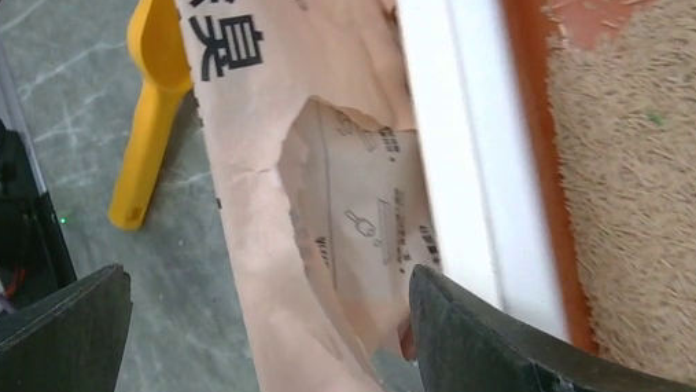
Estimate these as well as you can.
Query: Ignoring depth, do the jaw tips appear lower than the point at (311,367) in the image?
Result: No.
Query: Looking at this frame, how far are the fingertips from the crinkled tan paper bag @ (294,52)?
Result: Around 8.8 centimeters, I'd say.
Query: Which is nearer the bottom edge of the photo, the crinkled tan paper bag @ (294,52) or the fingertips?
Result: The fingertips are closer to the bottom edge than the crinkled tan paper bag @ (294,52).
